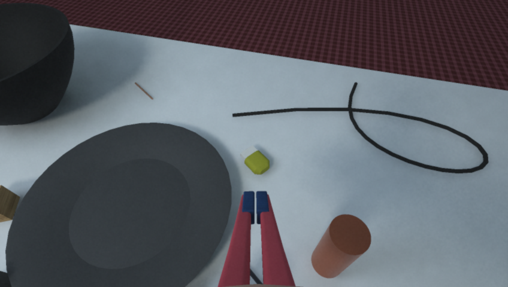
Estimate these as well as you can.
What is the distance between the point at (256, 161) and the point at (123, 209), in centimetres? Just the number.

17.4

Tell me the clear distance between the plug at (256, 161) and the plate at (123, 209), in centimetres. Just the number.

2.7

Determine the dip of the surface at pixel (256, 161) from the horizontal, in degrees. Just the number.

1

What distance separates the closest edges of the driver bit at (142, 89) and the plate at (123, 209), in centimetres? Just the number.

7.4

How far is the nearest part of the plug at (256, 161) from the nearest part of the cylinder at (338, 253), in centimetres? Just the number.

11.1

